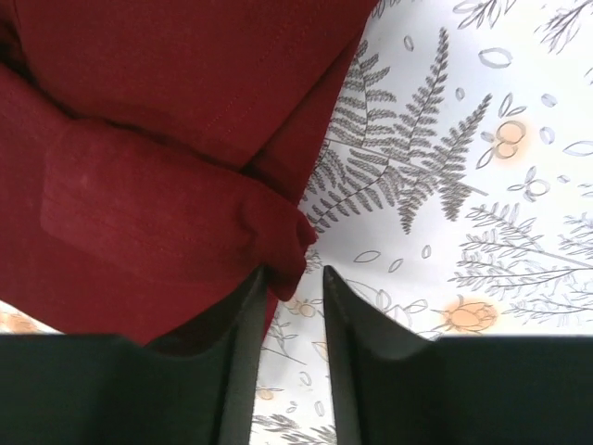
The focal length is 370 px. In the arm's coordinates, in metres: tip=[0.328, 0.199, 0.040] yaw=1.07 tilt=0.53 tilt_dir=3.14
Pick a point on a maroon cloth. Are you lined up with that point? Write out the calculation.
Maroon cloth: at (163, 122)
Spot straight below the gripper: (296, 267)
Gap right in the image ≈ -0.065 m
Gap up in the image ≈ 0.056 m
Image right, in the arm's axes = (cos(yaw), sin(yaw)) = (cos(1.07), sin(1.07)) = (0.480, 0.877)
Image up, in the arm's axes = (-sin(yaw), cos(yaw)) = (-0.877, 0.480)
Move = gap right × image right + gap up × image up = -0.065 × (0.480, 0.877) + 0.056 × (-0.877, 0.480) = (-0.080, -0.030) m
Target = tip + move = (0.328, 0.199) + (-0.080, -0.030) = (0.248, 0.169) m
Length of the move = √((-0.080)² + (-0.030)²) = 0.085 m
Lined up (within 0.02 m)? 0.085 ≥ 0.02, so no
